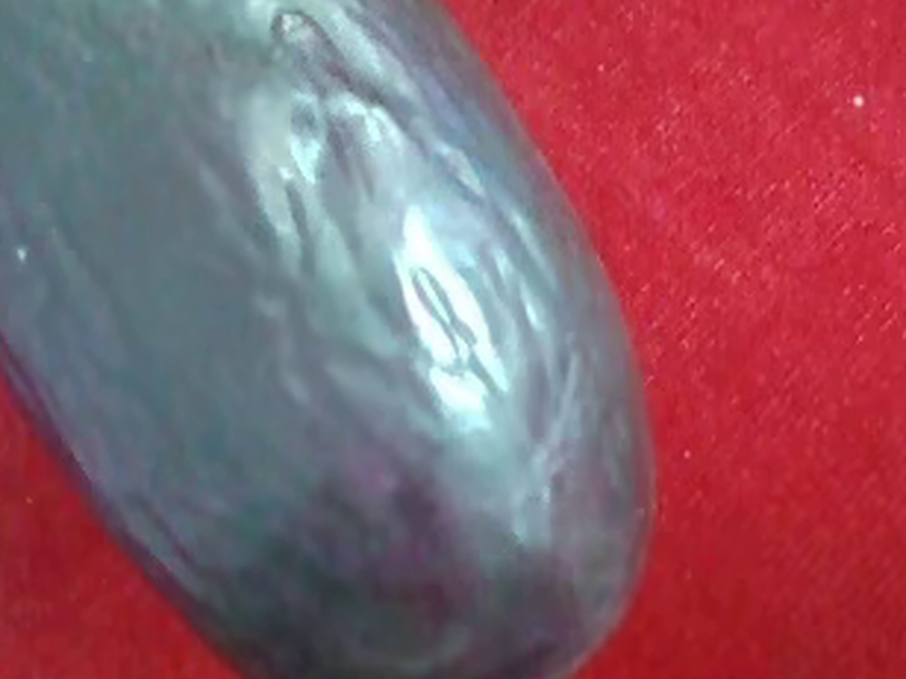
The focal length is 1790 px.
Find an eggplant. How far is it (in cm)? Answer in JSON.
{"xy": [257, 239], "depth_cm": 12.0}
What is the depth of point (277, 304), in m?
0.120
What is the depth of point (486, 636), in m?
0.128
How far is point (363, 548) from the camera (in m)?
0.121
